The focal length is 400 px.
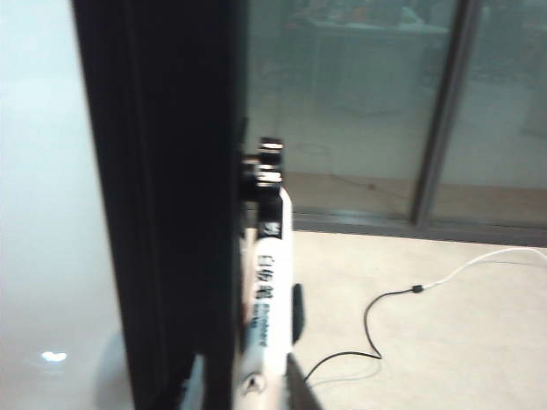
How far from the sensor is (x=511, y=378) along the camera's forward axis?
3.739ft

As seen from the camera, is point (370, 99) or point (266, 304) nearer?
point (266, 304)

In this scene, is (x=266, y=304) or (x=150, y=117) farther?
(x=266, y=304)

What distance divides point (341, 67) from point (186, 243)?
152.9cm

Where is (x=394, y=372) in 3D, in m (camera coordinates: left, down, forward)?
(-0.347, 0.480, 1.142)

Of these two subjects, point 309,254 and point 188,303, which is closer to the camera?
point 188,303

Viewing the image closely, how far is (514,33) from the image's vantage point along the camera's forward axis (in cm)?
140.1

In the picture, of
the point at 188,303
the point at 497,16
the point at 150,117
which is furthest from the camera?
the point at 497,16

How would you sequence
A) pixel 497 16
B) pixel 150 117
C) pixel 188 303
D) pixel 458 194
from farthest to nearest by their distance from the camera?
pixel 458 194 → pixel 497 16 → pixel 188 303 → pixel 150 117

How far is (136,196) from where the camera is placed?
9.3 centimetres

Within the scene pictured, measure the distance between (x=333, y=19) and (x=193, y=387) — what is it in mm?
1527

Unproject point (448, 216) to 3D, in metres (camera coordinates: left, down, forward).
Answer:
(-0.787, 0.053, 1.786)

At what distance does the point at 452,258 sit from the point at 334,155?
658 mm

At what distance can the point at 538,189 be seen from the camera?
1.70m

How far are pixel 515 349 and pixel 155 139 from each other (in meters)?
1.47

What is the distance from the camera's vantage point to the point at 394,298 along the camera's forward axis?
1.43m

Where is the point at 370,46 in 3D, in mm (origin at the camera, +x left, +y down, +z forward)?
(-356, -582, 1464)

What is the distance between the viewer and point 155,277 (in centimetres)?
10.1

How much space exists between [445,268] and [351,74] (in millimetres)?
858

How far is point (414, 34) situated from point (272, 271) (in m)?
1.54

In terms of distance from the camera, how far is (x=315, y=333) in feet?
4.14

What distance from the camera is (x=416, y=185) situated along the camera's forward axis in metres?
1.73

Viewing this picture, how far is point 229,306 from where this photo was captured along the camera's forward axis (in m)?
0.10
